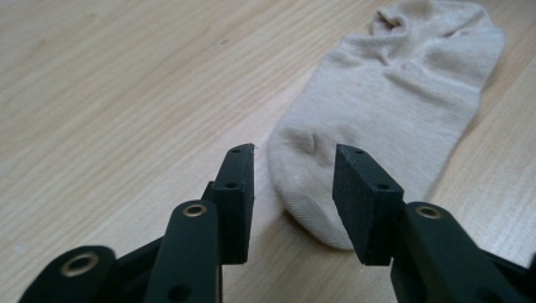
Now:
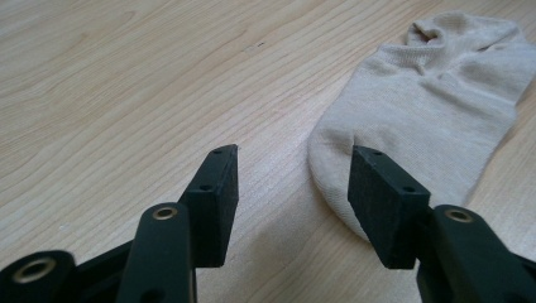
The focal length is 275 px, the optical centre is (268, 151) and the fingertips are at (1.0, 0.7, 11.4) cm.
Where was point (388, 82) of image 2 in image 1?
[352, 75]
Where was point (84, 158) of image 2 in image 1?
[41, 173]
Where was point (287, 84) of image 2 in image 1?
[250, 83]
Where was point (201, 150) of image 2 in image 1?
[162, 158]
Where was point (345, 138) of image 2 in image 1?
[305, 137]
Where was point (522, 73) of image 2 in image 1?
[486, 59]
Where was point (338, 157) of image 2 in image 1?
[299, 157]
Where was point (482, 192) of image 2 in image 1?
[445, 185]
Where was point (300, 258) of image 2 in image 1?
[261, 263]
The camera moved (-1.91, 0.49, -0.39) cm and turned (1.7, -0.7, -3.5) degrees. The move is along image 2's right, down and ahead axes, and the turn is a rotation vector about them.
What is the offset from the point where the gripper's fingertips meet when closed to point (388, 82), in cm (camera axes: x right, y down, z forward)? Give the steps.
Match in image 1: (352, 75)
Lens distortion: small
Corrected for the turn = (352, 75) rotated by (-1.7, 0.7, 3.5) degrees = (359, 89)
Parallax in x = 359 - 388 = -29 px
Pixels from centre = 359 - 268 = 91 px
Depth = (focal length * move right - pixels from centre * move ahead) / parallax = (275 * (-1.91) - 91 * (-0.39)) / (-29) = (-525.25 - (-35.49)) / (-29) = -489.76 / (-29) = 16.9 cm
Right of the camera = (x - centre x) * depth / focal length = (388 - 268) * 16.9 / 275 = 7.4 cm
Down from the camera = (y - centre y) * depth / focal length = (82 - 151) * 16.9 / 275 = -4.2 cm
Offset = (right, down, depth) - fingertips = (7.4, -4.2, 16.9) - (1.0, 0.7, 11.4) = (6.4, -4.9, 5.5) cm
Between the fingers? no
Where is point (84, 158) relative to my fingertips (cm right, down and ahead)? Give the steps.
Match in image 1: (41, 173)
Lens distortion: small
Corrected for the turn = (41, 173) rotated by (-1.7, 0.7, 3.5) degrees = (45, 167)
Parallax in x = 45 - 84 = -39 px
Pixels from centre = 45 - 268 = -223 px
Depth = (focal length * move right - pixels from centre * move ahead) / parallax = (275 * (-1.91) - (-223) * (-0.39)) / (-39) = (-525.25 - 86.97) / (-39) = -612.22 / (-39) = 15.7 cm
Right of the camera = (x - centre x) * depth / focal length = (84 - 268) * 15.7 / 275 = -10.5 cm
Down from the camera = (y - centre y) * depth / focal length = (158 - 151) * 15.7 / 275 = 0.4 cm
Offset = (right, down, depth) - fingertips = (-10.5, 0.4, 15.7) - (1.0, 0.7, 11.4) = (-11.5, -0.3, 4.3) cm
Between the fingers? no
